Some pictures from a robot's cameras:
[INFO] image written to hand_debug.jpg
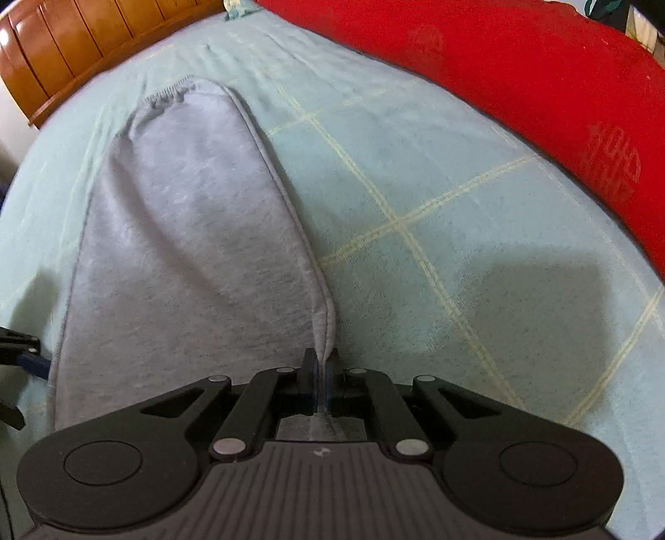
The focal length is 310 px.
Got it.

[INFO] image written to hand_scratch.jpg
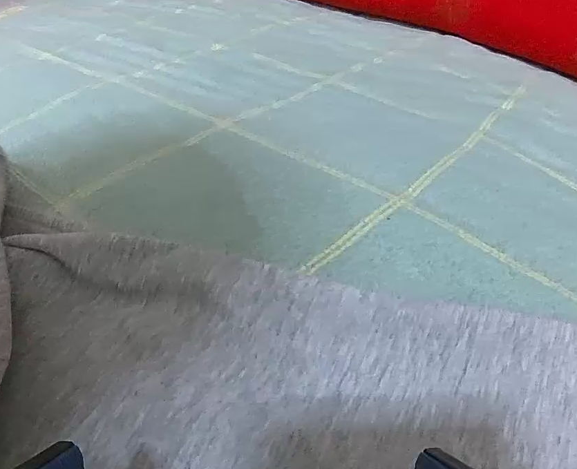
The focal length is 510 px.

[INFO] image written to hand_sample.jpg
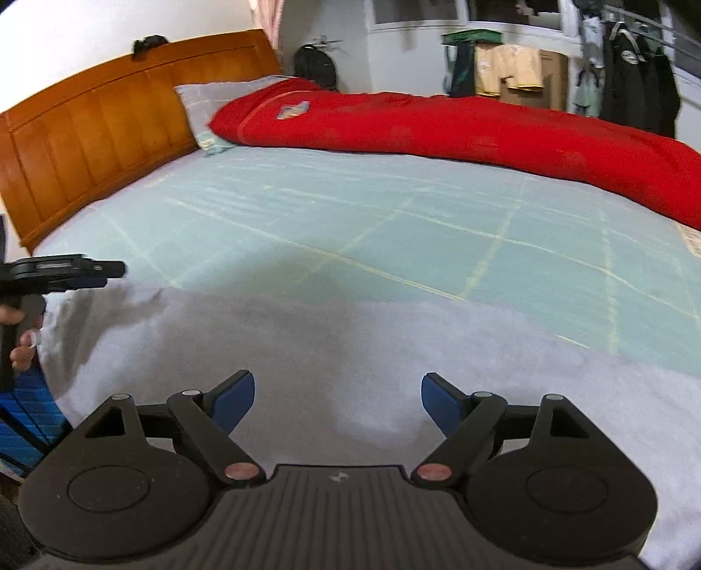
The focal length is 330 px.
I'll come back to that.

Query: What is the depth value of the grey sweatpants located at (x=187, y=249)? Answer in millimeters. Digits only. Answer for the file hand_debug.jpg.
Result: 192
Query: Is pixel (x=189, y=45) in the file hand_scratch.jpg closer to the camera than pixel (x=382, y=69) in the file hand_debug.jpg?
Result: No
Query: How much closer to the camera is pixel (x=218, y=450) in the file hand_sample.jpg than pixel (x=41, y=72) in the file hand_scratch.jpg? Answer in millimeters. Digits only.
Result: 447
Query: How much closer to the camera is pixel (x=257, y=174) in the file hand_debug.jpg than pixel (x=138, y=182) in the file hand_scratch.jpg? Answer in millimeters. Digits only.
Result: 122
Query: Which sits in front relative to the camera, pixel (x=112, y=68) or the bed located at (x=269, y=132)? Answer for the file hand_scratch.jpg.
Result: bed located at (x=269, y=132)
